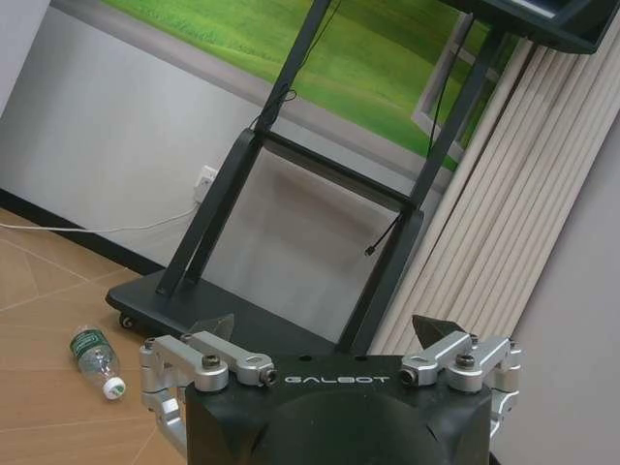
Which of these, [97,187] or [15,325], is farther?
[97,187]

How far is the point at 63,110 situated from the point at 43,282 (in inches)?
25.84

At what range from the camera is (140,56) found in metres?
1.261

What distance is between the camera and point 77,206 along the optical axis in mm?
1296

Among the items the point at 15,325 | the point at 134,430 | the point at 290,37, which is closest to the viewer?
the point at 134,430

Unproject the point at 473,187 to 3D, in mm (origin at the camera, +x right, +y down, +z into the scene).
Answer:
(506, -145, 1146)

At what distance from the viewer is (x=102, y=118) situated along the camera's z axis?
127.6cm

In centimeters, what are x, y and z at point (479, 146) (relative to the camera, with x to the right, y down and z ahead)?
(52.7, -27.0, 115.3)

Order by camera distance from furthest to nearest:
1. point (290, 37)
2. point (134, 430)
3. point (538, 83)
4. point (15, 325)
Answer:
point (290, 37) > point (538, 83) > point (15, 325) > point (134, 430)

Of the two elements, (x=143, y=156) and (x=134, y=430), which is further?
(x=143, y=156)

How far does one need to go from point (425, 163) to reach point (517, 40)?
1.767 ft

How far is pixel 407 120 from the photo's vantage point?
127.2 centimetres

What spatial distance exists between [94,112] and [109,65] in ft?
0.548

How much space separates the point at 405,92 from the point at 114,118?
0.983 metres

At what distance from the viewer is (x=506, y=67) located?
1167mm

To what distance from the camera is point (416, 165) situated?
1.282 m

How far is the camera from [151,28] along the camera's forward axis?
4.116 ft

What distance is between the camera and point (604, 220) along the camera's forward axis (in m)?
1.050

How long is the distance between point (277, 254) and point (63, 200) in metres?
0.761

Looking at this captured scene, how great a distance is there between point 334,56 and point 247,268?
77.1 cm

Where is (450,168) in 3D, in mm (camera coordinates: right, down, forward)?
(489, -227, 1279)

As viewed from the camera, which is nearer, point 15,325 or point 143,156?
point 15,325

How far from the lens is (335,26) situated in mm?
1251
